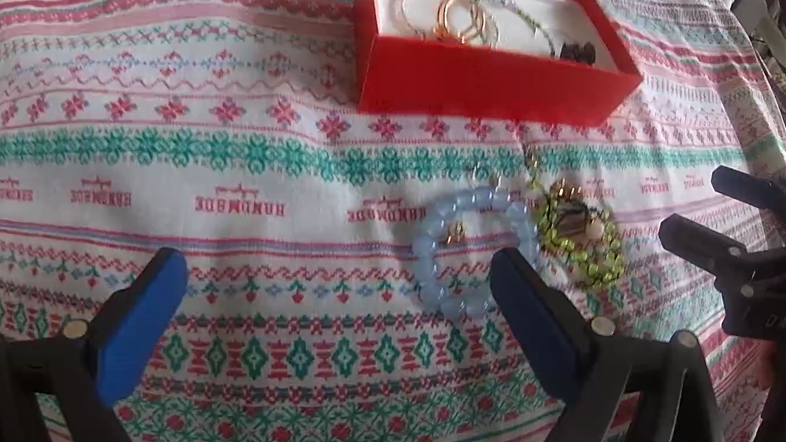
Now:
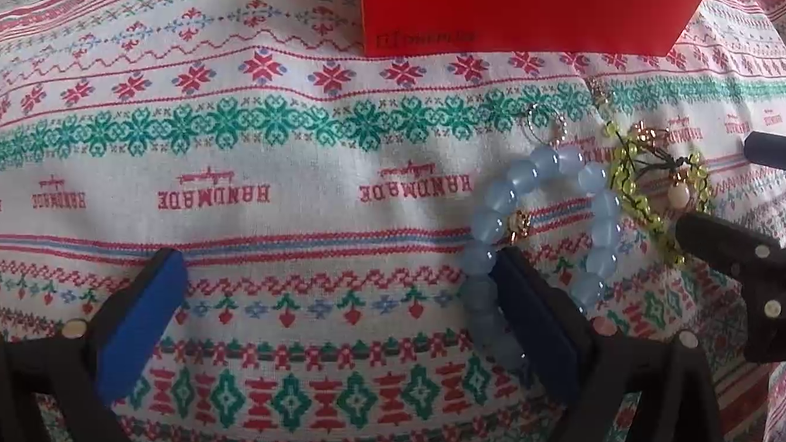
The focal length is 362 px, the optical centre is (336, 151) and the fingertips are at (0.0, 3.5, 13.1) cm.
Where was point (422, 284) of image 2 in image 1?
[390, 279]
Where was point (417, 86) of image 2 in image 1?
[395, 140]
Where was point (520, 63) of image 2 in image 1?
[473, 129]
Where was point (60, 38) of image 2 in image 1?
[95, 49]
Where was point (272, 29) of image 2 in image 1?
[290, 81]
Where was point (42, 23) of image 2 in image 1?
[67, 24]
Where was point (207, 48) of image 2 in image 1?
[237, 88]
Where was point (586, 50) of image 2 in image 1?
[529, 119]
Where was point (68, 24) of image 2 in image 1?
[98, 35]
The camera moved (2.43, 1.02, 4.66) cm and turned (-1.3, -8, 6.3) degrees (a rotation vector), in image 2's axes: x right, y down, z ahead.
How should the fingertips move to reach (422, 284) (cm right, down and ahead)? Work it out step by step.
In image 1: (390, 279)
Lens distortion: small
With the camera's turn undone = (390, 279) rotated by (1.3, 8, -6.3) degrees = (456, 264)
Disparity in x = 456 - 422 = 34 px
Pixels from centre = 456 - 336 = 120 px
Depth = (focal length * move right - pixels from centre * move ahead) / disparity = (362 * 2.43 - 120 * 4.66) / 34 = (879.66 - 559.2) / 34 = 320.46 / 34 = 9.4 cm
Right of the camera ≈ 2.4 cm
Down from the camera ≈ 3.7 cm
Offset = (right, down, depth) - fingertips = (2.4, 3.7, 9.4) - (0.0, 3.5, 13.1) = (2.4, 0.2, -3.7) cm
Between the fingers? maybe
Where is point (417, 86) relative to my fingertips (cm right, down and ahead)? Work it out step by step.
In image 1: (395, 140)
Lens distortion: small
With the camera's turn undone = (395, 140) rotated by (1.3, 8, -6.3) degrees = (446, 122)
Disparity in y = 122 - 86 = 36 px
Pixels from centre = 122 - 151 = -29 px
Depth = (focal length * move down - pixels from centre * move ahead) / disparity = (362 * 1.02 - (-29) * 4.66) / 36 = (369.24 - (-135.14)) / 36 = 504.38 / 36 = 14.0 cm
Right of the camera ≈ 3.3 cm
Down from the camera ≈ -2.6 cm
Offset = (right, down, depth) - fingertips = (3.3, -2.6, 14.0) - (0.0, 3.5, 13.1) = (3.3, -6.1, 0.9) cm
Between the fingers? no
